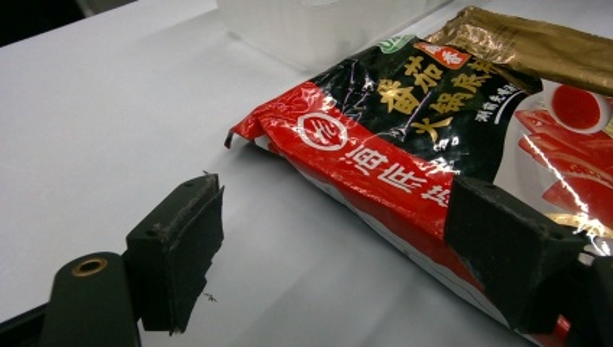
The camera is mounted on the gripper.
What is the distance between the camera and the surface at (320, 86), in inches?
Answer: 6.8 inches
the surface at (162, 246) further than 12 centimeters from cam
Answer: no
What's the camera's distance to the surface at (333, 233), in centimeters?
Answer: 14.8 centimeters
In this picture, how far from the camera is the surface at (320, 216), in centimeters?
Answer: 15.4 centimeters
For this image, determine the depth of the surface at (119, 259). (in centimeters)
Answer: 6.4 centimeters
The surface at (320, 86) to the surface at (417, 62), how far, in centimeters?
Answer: 6.2 centimeters
